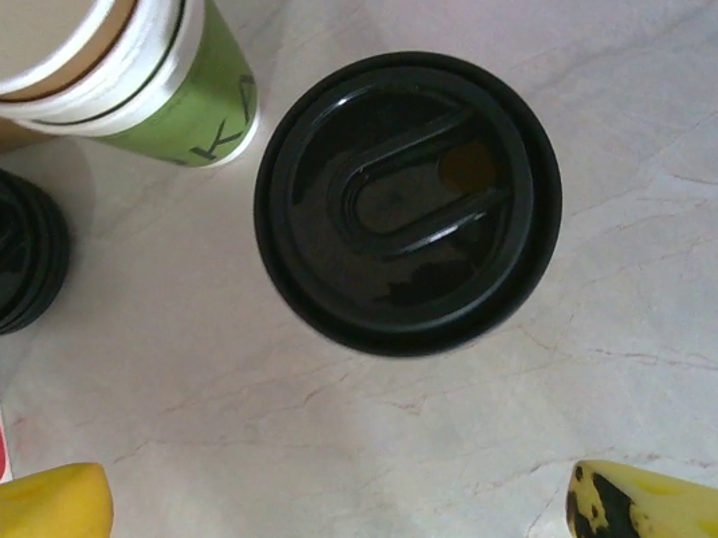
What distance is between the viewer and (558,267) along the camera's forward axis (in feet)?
0.833

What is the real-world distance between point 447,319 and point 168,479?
209 millimetres

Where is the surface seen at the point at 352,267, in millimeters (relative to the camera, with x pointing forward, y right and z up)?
(149, -2, 0)

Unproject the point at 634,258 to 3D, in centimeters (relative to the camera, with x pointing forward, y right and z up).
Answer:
(25.0, 12.7, 0.5)

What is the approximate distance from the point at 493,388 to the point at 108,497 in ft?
0.656

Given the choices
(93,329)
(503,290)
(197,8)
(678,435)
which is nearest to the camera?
(503,290)

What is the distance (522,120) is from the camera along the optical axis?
0.476 feet

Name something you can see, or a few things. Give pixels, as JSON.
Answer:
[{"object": "takeout coffee", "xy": [407, 203]}]

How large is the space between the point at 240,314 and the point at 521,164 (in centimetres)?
17.8

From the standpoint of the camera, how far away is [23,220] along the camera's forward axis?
9.88 inches

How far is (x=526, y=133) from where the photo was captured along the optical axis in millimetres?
145

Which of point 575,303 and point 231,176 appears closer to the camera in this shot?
point 575,303

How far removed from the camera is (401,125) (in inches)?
5.80

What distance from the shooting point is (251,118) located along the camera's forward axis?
0.856 ft

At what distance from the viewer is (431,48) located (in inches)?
10.50

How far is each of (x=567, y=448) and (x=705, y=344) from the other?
7.7 cm

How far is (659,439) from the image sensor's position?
0.244m

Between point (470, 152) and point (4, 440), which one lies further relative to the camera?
point (4, 440)
